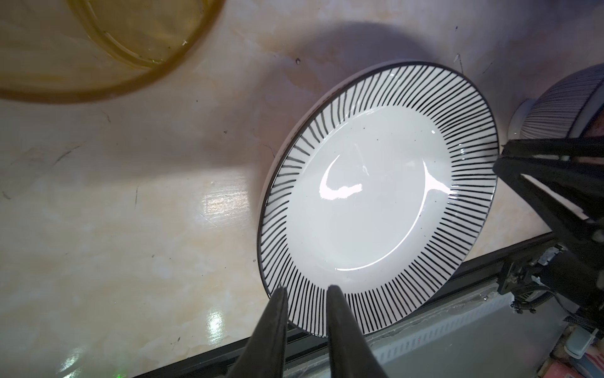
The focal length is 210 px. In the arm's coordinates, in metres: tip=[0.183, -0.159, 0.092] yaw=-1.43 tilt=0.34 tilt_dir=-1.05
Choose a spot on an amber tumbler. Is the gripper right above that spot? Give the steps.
Amber tumbler: at (97, 49)
Spot straight below the gripper: (275, 229)
Gap right in the picture: about -0.084 m
Gap up in the picture: about 0.104 m
Picture right, in the arm's axes = (cos(yaw), sin(yaw)) = (cos(-1.43), sin(-1.43)) = (0.140, -0.990)
Picture up, in the arm's axes = (-sin(yaw), cos(yaw)) = (0.990, 0.140)
Move = gap right * picture right + gap up * picture up = -0.084 * (0.140, -0.990) + 0.104 * (0.990, 0.140) = (0.091, 0.098) m
Target = tip + move = (0.183, -0.159) + (0.091, 0.098) = (0.274, -0.061) m
Length of the move = sqrt(0.091^2 + 0.098^2) = 0.134 m
Lined up (within 0.02 m)? 0.134 >= 0.02, so no
